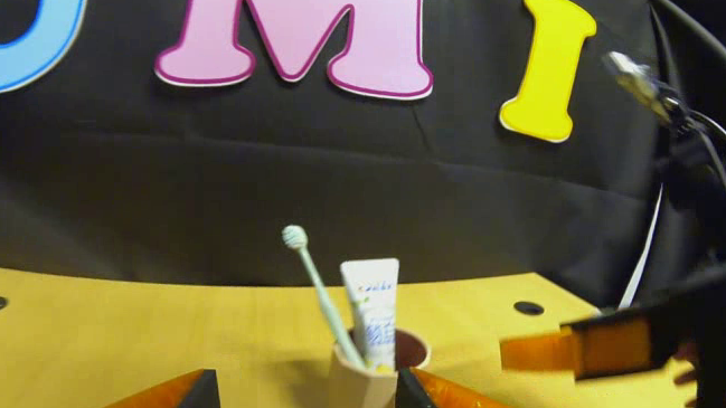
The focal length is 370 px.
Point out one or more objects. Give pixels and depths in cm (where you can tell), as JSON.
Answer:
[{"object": "white toothpaste tube", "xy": [373, 319], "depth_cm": 26.7}, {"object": "pale green toothbrush", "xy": [320, 296]}, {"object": "beige cup", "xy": [359, 399], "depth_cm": 22.6}, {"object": "wooden desktop", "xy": [43, 366], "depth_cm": 21.9}]

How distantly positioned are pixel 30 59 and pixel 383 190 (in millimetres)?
537

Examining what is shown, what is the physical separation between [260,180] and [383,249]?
0.743ft

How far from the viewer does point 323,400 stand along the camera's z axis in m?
0.289

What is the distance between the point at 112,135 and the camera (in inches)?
14.24

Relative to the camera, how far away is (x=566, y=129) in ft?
1.899

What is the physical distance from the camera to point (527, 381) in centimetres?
32.8

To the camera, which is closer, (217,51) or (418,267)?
(217,51)

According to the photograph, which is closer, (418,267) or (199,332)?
(199,332)

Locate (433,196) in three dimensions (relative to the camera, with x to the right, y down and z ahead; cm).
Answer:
(10.8, -1.4, 53.8)

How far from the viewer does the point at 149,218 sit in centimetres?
42.5

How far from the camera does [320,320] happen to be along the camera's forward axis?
17.63 inches

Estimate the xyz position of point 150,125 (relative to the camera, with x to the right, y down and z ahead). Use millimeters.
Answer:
(-257, -114, 375)

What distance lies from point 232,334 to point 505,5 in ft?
2.238

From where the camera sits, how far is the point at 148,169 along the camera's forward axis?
1.304 feet

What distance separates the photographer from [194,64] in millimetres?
363

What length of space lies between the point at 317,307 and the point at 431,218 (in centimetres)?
23.1

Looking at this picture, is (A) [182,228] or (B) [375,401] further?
(A) [182,228]
